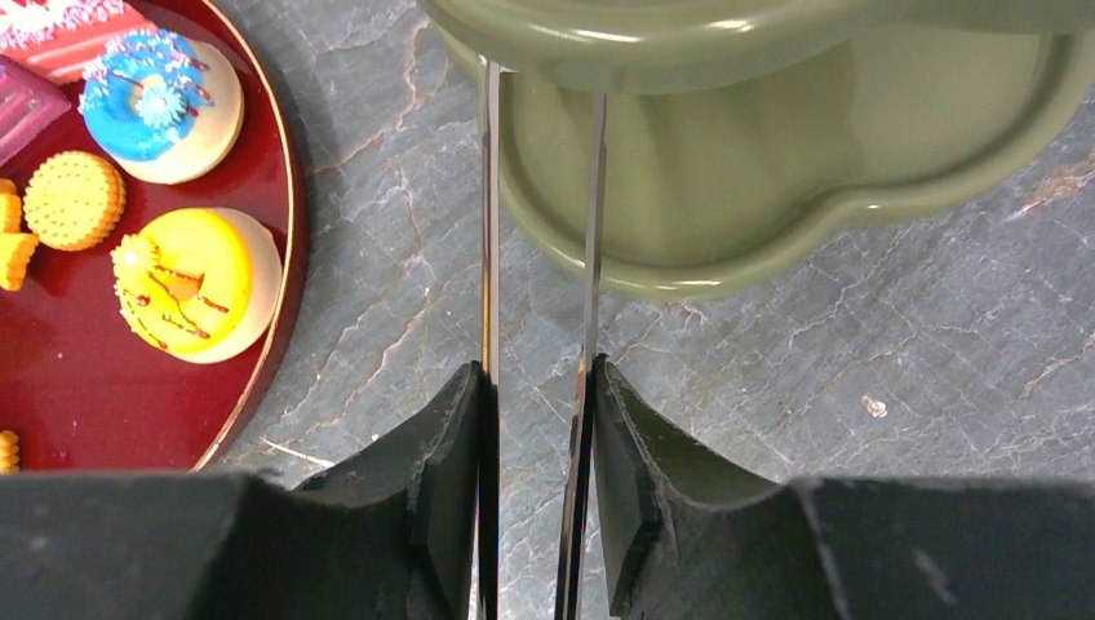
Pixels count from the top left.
In order to be centred horizontally, the blue donut would have to be shifted to the right.
Along the image's vertical axis, the red tray located at [107, 406] is displaced from the cake slice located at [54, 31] in this direction: down.
In image terms, the vertical direction the red tray located at [107, 406] must move to reach the blue donut is up.
